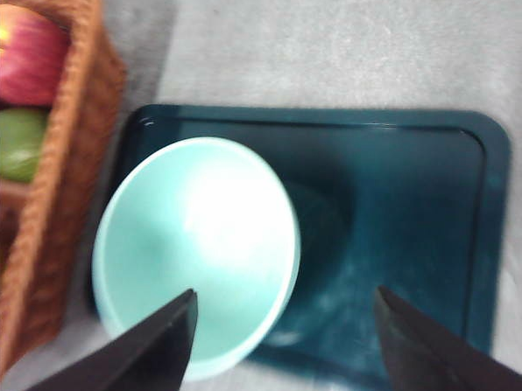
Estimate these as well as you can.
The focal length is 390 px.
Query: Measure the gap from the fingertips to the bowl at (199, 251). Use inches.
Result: 6.0 inches
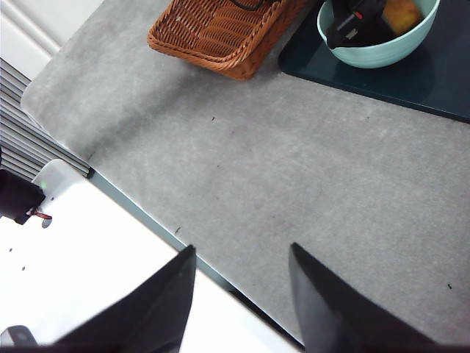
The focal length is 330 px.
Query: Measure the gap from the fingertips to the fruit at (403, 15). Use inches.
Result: 13.0 inches
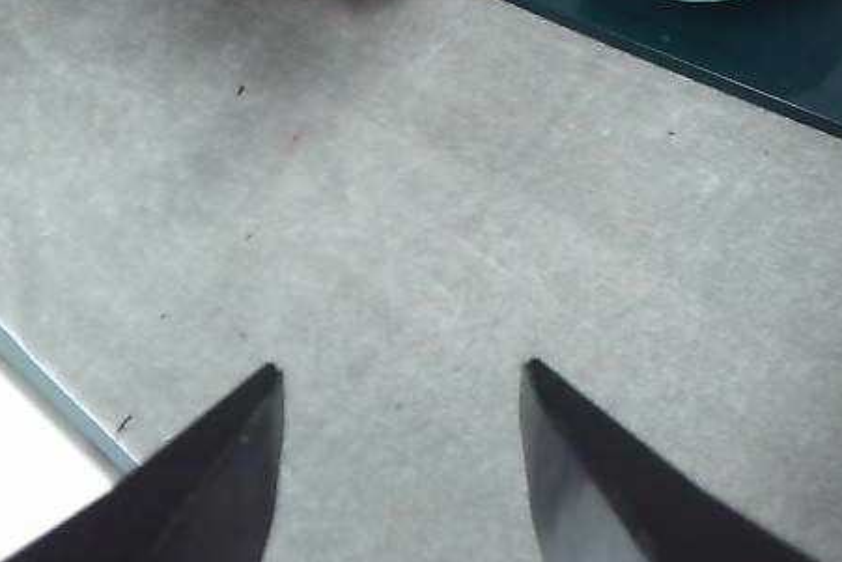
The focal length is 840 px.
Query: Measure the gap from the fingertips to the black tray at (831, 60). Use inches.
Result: 10.3 inches
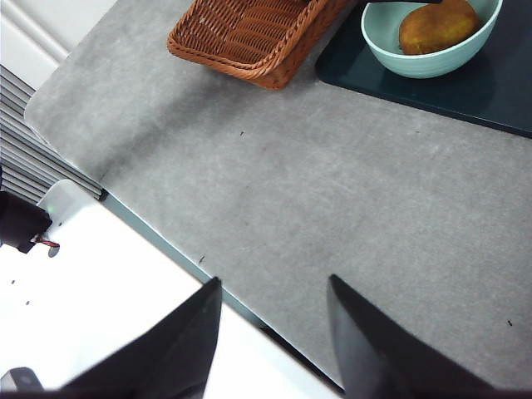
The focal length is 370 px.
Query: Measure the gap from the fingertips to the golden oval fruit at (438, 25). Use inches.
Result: 12.8 inches
